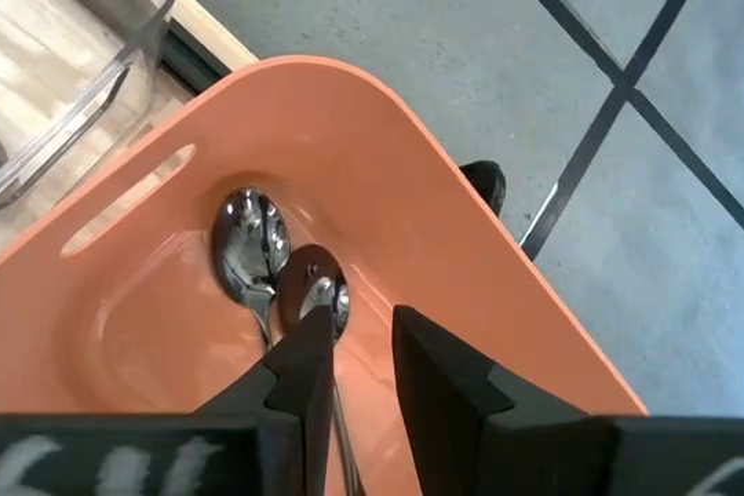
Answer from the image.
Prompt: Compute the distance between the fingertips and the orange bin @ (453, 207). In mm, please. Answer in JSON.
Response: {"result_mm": 92}

